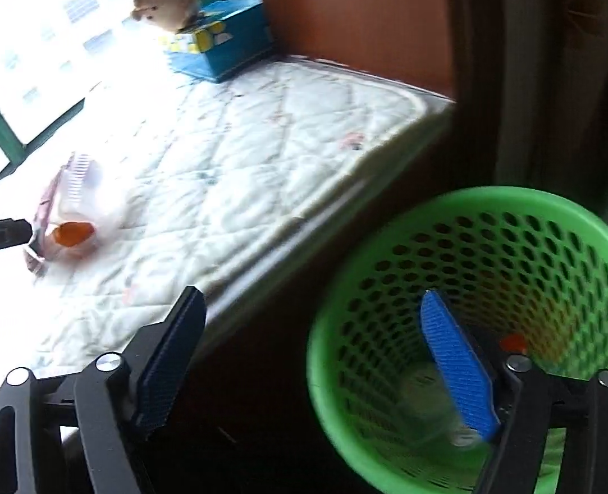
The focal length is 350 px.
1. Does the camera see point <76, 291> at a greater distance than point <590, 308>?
yes
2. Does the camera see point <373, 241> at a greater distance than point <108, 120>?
no
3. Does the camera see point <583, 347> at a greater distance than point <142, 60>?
no
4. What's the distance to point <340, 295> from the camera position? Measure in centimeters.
28.3cm
